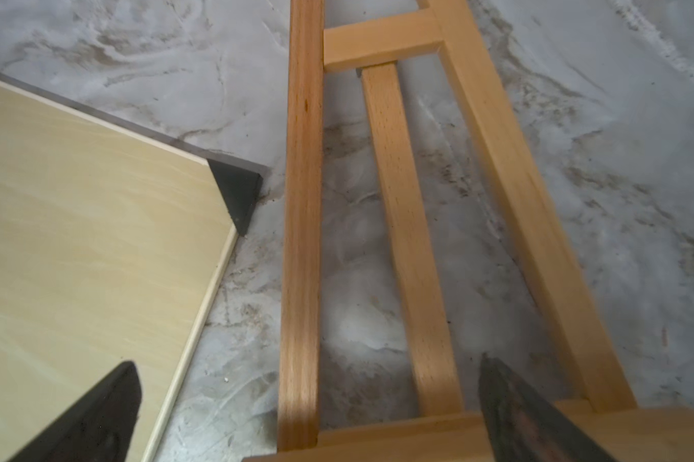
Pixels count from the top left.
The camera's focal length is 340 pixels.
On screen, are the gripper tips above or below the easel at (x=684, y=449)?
Above

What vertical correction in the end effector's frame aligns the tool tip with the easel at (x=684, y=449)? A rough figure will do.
Down 5 centimeters

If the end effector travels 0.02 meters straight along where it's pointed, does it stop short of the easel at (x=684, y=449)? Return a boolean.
False

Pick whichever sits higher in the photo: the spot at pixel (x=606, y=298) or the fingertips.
The spot at pixel (x=606, y=298)

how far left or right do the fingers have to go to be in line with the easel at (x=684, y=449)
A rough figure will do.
Right 13 centimeters

